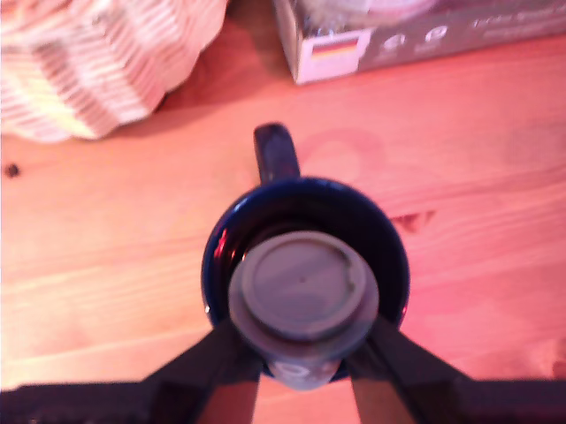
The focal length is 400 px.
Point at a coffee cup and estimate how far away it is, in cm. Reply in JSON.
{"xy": [305, 221], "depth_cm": 18.8}
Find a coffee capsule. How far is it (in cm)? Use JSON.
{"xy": [303, 286], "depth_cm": 9.0}
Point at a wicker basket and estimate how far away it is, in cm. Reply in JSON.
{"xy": [97, 62], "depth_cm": 17.4}
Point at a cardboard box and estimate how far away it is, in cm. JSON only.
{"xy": [415, 36], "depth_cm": 24.0}
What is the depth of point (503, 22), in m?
0.248
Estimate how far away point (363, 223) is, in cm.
17.2
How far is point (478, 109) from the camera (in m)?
0.273
